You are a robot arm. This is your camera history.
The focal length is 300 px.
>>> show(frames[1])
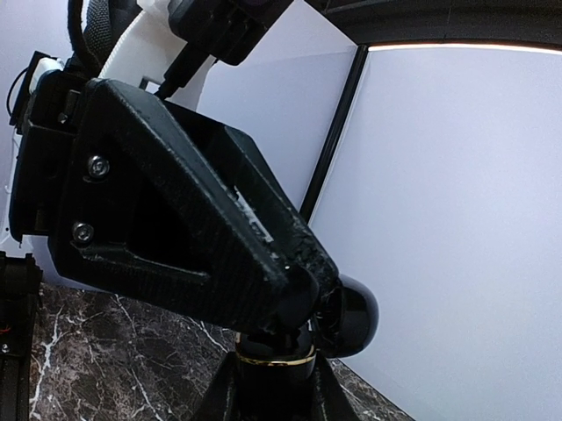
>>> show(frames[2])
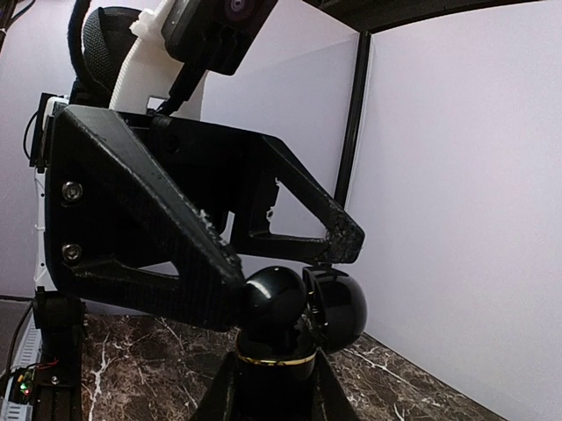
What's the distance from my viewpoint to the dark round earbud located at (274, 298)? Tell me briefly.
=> Depth: 6.6 cm.
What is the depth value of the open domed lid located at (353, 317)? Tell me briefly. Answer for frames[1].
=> I'd estimate 6.7 cm.
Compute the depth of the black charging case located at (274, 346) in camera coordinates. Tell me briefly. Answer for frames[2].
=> That's 6.6 cm.
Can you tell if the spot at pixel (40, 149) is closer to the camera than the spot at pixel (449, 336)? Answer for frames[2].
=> yep
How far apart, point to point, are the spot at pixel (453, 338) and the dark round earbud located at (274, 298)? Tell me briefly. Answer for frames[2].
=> Around 71.7 cm.
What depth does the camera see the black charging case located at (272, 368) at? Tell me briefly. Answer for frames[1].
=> Around 6.3 cm.
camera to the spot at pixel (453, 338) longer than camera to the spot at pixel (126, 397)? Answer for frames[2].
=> yep
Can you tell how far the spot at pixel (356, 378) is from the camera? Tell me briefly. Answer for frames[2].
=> Around 55.7 cm.
